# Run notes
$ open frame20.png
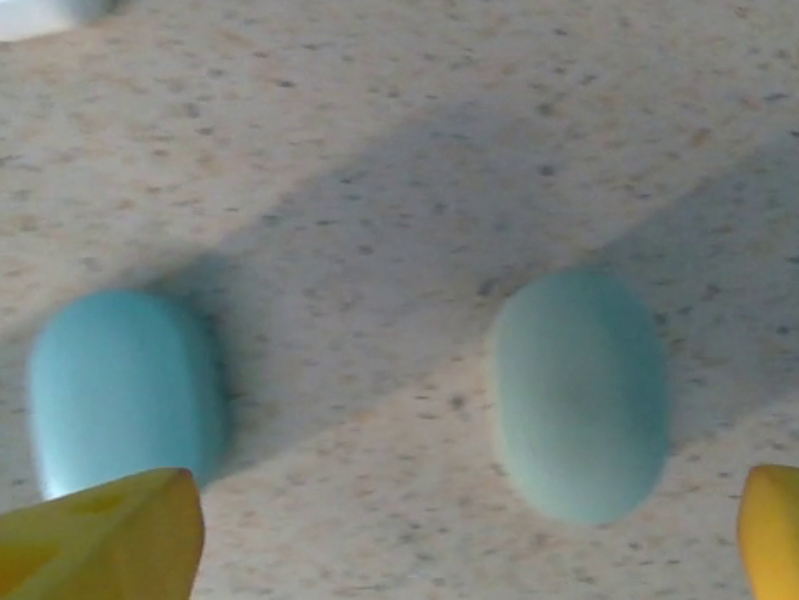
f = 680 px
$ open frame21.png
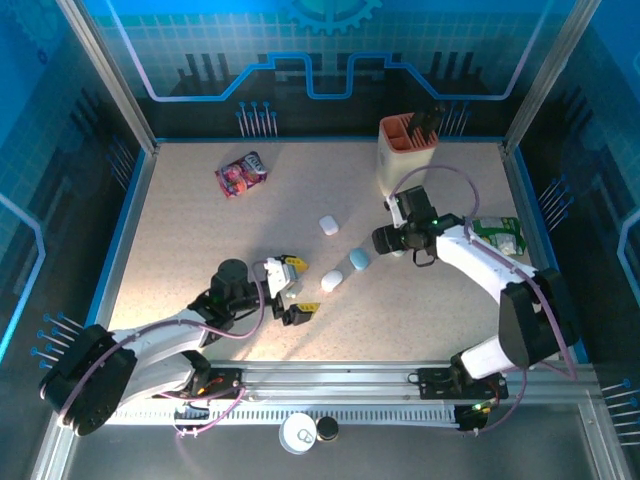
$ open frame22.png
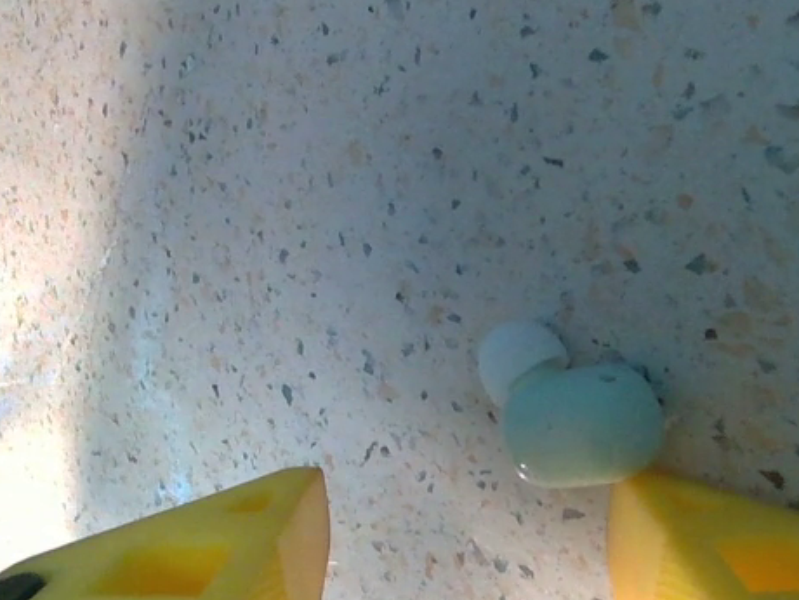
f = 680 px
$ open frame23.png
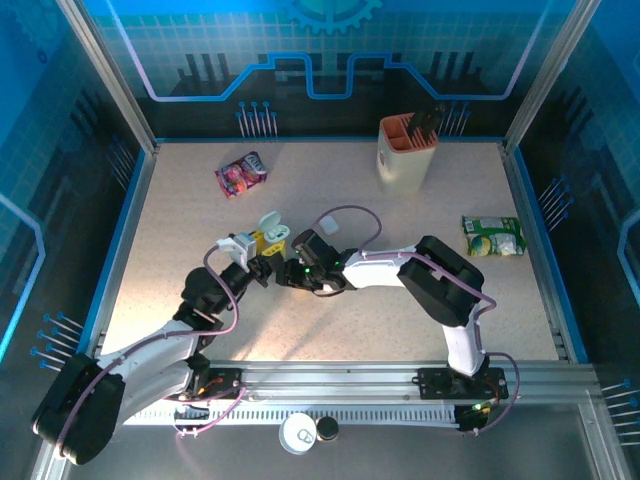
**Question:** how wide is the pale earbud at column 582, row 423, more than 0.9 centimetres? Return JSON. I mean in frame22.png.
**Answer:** {"estimate": true}

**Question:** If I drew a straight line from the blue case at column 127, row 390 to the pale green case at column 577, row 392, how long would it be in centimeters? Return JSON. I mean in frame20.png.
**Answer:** {"estimate_cm": 10.6}

